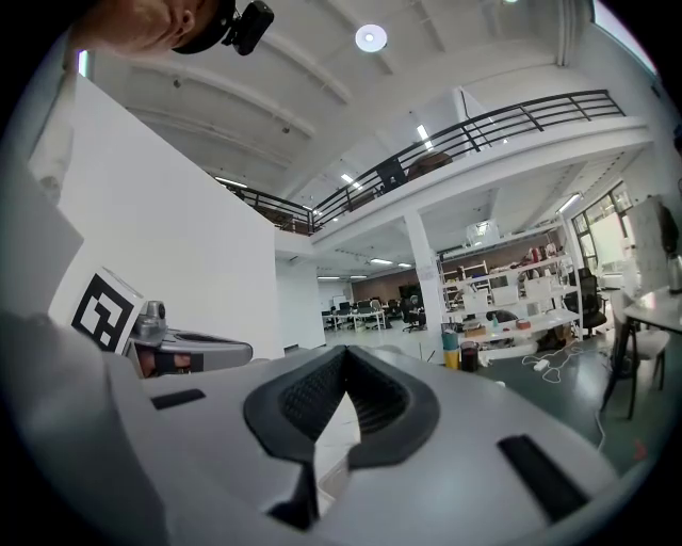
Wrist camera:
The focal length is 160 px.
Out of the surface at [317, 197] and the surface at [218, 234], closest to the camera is the surface at [218, 234].
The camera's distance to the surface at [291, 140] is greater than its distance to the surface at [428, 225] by 0.7 m.
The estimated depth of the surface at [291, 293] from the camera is 4.6 m.
